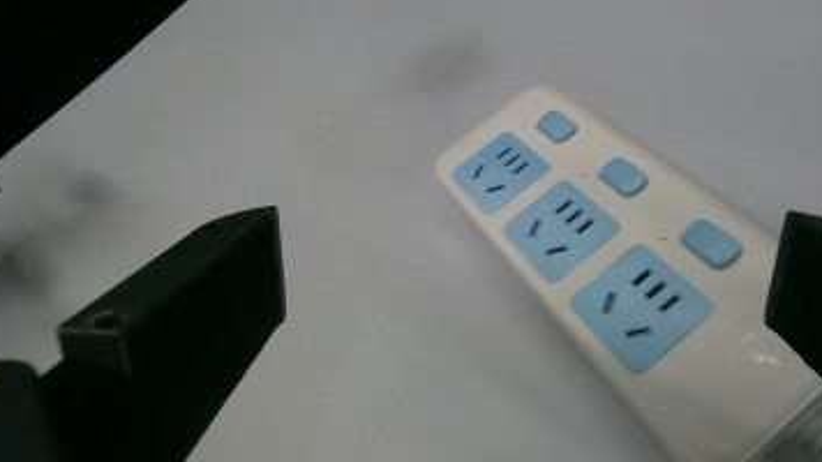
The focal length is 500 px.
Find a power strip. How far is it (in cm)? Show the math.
Location: (608, 255)
Opposite edges: (514, 99), (789, 429)
Apparent span = √((789 − 514)² + (429 − 99)²) = 430 px
Actual span ≈ 16.5 cm
Depth = focal length × actual span / apparent span = 500 × 16.5 / 430 = 19.2 cm
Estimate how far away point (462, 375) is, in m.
0.202
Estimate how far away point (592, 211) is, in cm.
19.2
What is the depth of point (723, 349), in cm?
14.9
